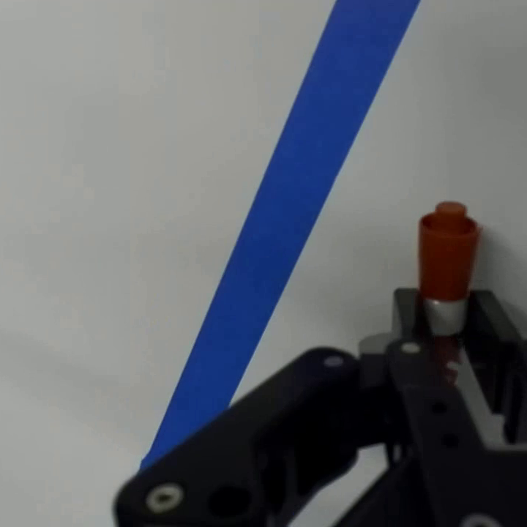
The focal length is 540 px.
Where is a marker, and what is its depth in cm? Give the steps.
Location: (448, 257)
Endpoints: (449, 202), (449, 337)
Size in the image = 337 − 202 = 135 px
Actual size ≈ 4.0 cm
Distance from the camera = focal length × actual size / size in the image = 540 × 4.0 / 135 = 16.0 cm
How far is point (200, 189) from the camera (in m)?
0.194
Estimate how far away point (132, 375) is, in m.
0.230
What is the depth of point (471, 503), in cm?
7.3
